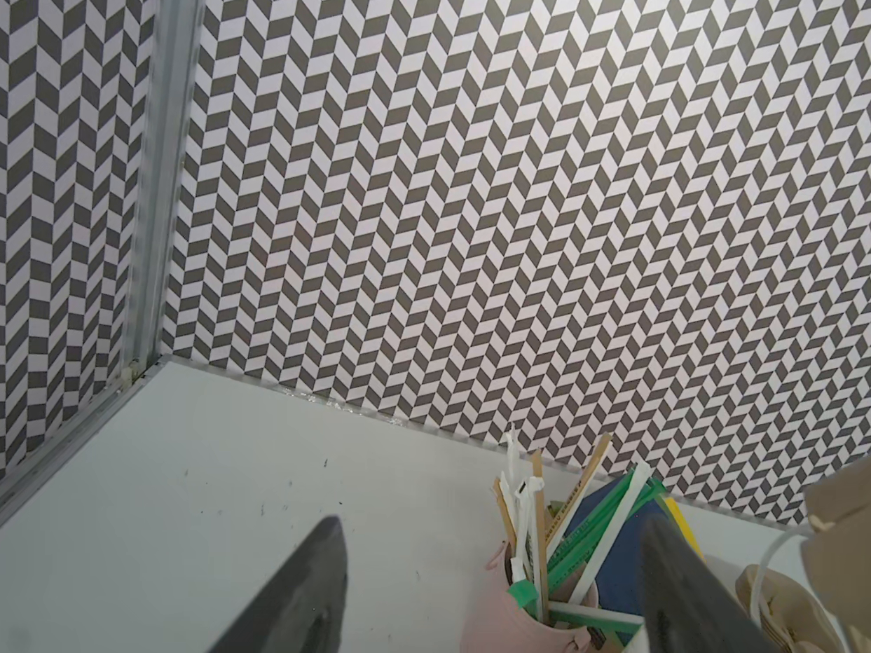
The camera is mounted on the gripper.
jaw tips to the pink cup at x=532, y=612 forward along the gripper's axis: 171 mm
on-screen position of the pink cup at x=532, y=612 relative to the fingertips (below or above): below
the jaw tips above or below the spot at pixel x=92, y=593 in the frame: above
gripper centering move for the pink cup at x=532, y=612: 49 mm to the right, 343 mm down
